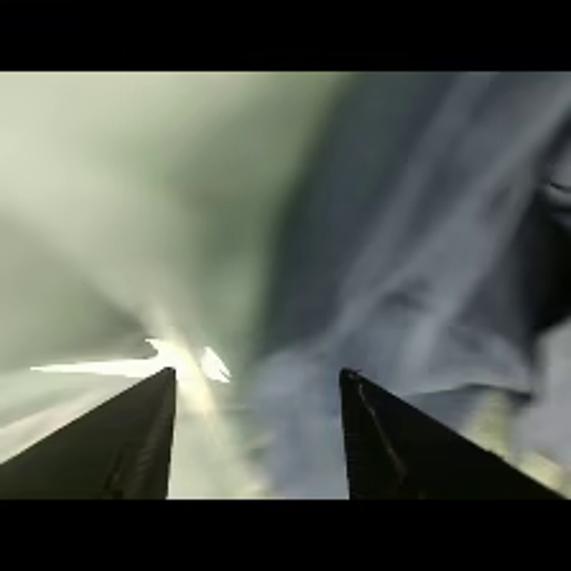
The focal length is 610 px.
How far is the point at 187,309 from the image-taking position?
183 mm

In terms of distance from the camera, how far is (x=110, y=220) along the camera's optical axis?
0.15 metres

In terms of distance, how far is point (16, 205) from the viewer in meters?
0.14

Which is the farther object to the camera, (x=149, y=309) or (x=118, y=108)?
(x=149, y=309)

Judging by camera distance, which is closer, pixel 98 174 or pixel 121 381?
pixel 98 174

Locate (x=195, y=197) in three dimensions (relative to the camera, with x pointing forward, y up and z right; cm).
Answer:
(16.2, 2.6, -1.9)

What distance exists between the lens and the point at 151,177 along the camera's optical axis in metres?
0.15

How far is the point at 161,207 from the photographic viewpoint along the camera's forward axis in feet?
0.52

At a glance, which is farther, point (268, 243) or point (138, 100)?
point (268, 243)

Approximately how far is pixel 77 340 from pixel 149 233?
0.04 m

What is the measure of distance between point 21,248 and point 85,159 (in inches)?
1.04

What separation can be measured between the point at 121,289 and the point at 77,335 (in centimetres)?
1.7

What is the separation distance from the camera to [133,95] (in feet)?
0.45

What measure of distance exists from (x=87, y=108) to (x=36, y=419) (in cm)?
9.0

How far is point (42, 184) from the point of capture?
139 millimetres

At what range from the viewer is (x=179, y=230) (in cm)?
16.5

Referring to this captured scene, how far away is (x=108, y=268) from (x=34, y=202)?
27mm

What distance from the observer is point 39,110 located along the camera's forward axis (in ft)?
0.43

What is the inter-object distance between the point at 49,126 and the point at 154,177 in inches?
1.11

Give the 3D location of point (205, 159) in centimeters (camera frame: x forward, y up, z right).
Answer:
(15.8, 3.5, -1.6)

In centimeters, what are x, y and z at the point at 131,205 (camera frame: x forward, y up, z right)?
(15.3, 2.3, -3.4)
